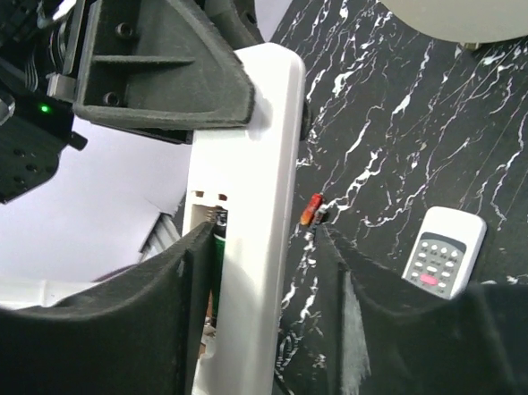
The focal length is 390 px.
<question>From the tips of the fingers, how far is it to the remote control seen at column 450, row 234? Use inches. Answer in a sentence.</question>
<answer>Right now, the remote control seen at column 450, row 234 is 10 inches from the gripper tips.</answer>
